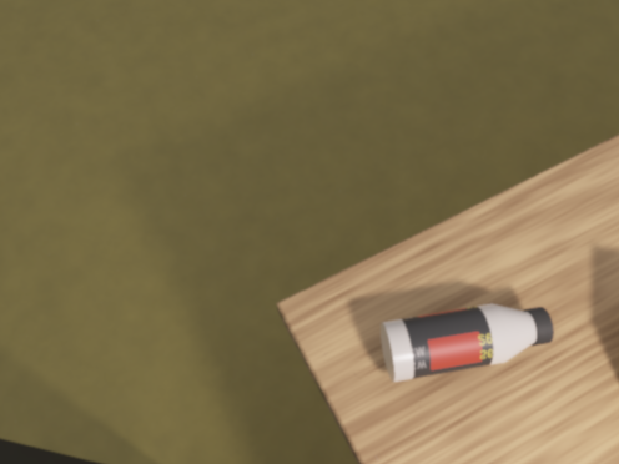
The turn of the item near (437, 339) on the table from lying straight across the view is 9 deg.
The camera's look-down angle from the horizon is 61 deg.
